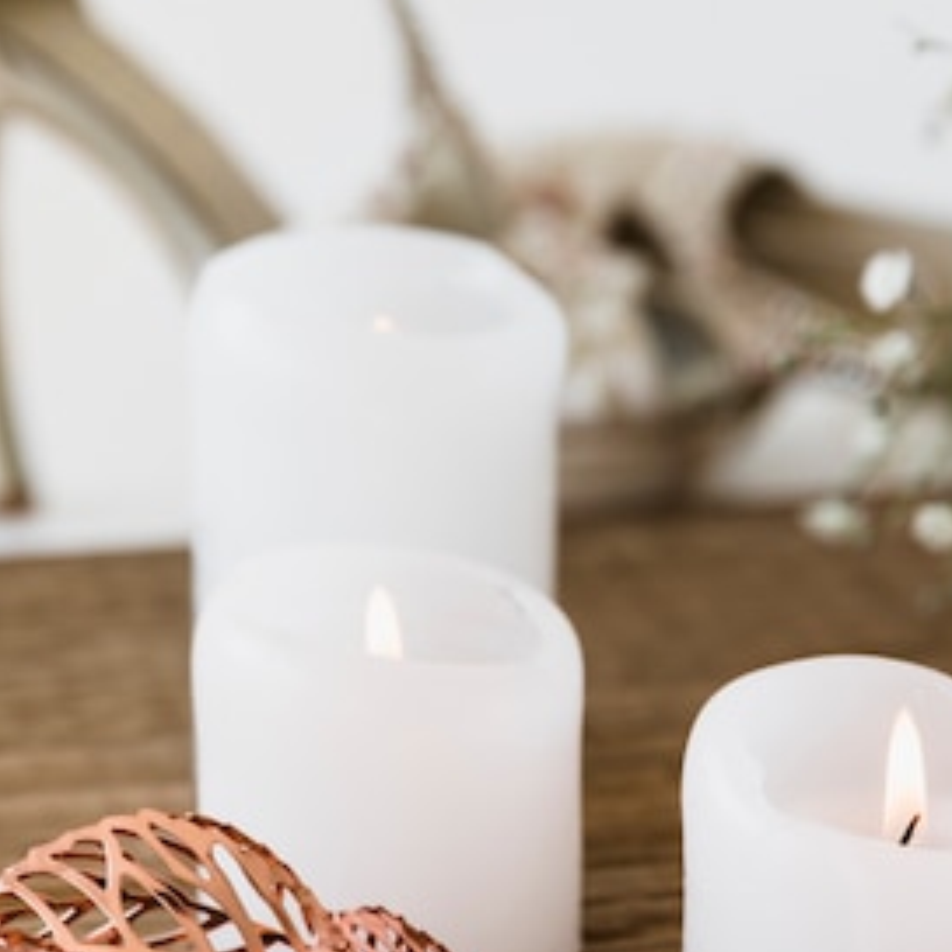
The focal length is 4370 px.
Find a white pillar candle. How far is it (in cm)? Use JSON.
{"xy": [404, 743], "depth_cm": 54.2}
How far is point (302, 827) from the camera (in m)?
0.550
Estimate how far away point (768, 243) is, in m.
0.904
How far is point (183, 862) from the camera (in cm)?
53.1
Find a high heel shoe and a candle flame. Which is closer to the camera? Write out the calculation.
High heel shoe: at (33, 29), depth: about 89.2 cm
Candle flame: at (904, 782), depth: about 53.7 cm
Depths: 53.7 < 89.2
Closer to the camera: candle flame
